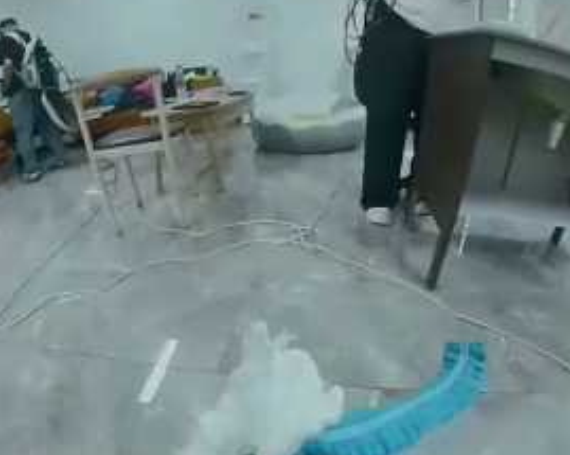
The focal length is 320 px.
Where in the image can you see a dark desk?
(539, 128)

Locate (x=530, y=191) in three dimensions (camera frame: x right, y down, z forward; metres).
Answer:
(0.984, -0.189, 1.135)

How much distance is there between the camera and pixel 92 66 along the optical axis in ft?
11.707

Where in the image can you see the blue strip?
(401, 413)

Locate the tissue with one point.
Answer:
(268,394)

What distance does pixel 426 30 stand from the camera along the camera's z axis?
1005 millimetres

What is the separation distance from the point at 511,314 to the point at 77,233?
1811mm

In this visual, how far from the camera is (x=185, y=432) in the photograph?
554 mm

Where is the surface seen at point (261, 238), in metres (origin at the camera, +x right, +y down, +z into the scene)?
(-0.092, 0.040, 1.263)

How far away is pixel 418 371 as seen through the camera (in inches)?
26.51

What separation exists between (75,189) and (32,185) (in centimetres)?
66.6

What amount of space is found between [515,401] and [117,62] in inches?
180.88

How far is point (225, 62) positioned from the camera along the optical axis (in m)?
3.447

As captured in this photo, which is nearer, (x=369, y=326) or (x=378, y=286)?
(x=369, y=326)

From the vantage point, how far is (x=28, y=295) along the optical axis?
0.990 meters

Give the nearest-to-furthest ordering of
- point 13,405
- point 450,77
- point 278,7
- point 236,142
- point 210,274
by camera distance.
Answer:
1. point 13,405
2. point 450,77
3. point 210,274
4. point 236,142
5. point 278,7

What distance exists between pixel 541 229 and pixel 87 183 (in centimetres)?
272.8

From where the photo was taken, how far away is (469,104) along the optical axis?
734 millimetres

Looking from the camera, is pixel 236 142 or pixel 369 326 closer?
pixel 369 326

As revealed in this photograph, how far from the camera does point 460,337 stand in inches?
29.98
